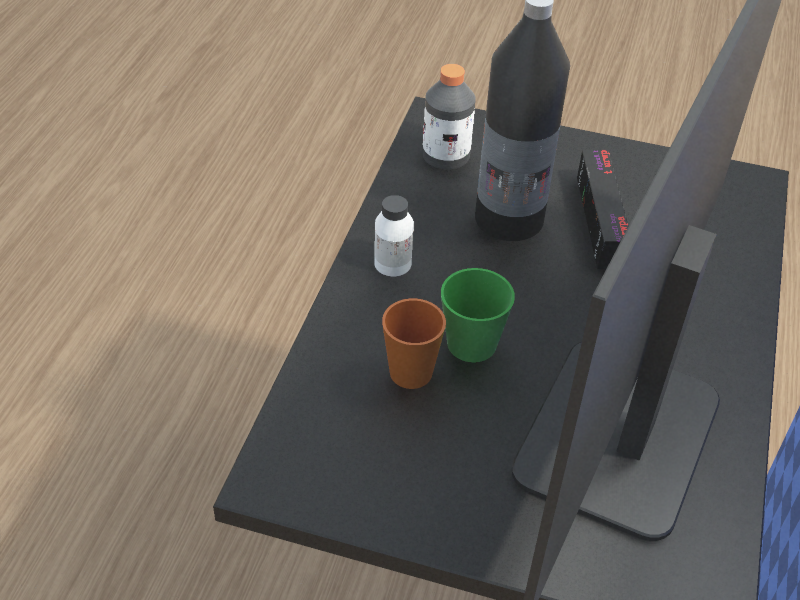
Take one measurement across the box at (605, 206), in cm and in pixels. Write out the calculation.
Actual size ≈ 4.8 cm
Opposite edges: (585, 211), (622, 203)
Size in the image = √((622 − 585)² + (211 − 203)²) = 38 px
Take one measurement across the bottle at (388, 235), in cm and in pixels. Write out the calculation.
Actual size ≈ 4.3 cm
Opposite edges: (375, 235), (412, 236)
Size in the image = √((412 − 375)² + (236 − 235)²) = 37 px
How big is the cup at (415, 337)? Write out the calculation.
Actual size ≈ 9.5 cm
Opposite edges: (410, 299), (423, 385)
Size in the image = √((423 − 410)² + (385 − 299)²) = 87 px
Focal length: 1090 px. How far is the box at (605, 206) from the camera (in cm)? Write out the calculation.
Distance from the camera = focal length × actual size ÷ size in the image = 1090 × 4.8 ÷ 38 = 137.7 cm
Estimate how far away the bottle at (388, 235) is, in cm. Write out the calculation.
Distance from the camera = focal length × actual size ÷ size in the image = 1090 × 4.3 ÷ 37 = 126.7 cm
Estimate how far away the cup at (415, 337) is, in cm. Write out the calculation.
Distance from the camera = focal length × actual size ÷ size in the image = 1090 × 9.5 ÷ 87 = 119.0 cm
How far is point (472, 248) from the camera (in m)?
1.34
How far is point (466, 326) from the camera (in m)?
1.16
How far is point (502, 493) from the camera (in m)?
1.09
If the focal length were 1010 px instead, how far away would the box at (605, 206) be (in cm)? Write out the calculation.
Distance from the camera = focal length × actual size ÷ size in the image = 1010 × 4.8 ÷ 38 = 127.6 cm
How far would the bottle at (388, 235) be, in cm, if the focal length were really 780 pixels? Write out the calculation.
Distance from the camera = focal length × actual size ÷ size in the image = 780 × 4.3 ÷ 37 = 90.6 cm
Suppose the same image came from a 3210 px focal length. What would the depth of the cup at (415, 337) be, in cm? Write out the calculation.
Distance from the camera = focal length × actual size ÷ size in the image = 3210 × 9.5 ÷ 87 = 350.5 cm
